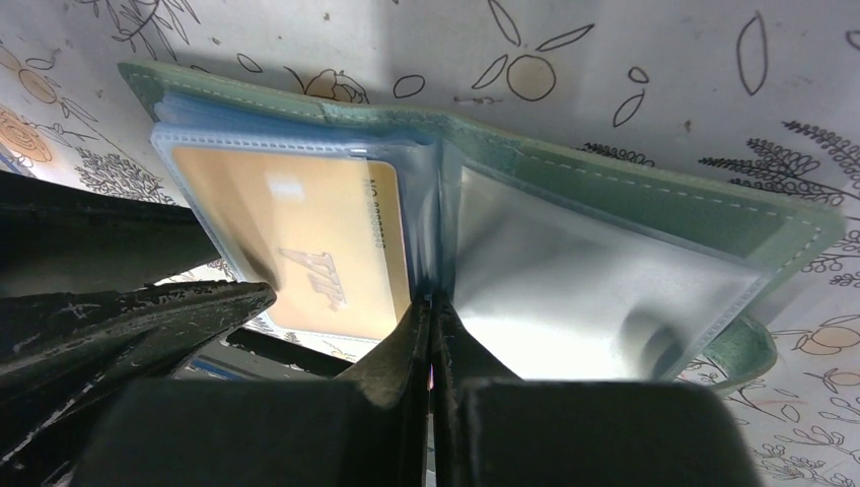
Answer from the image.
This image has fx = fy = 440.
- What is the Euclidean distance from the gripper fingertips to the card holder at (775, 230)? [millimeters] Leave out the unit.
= 96
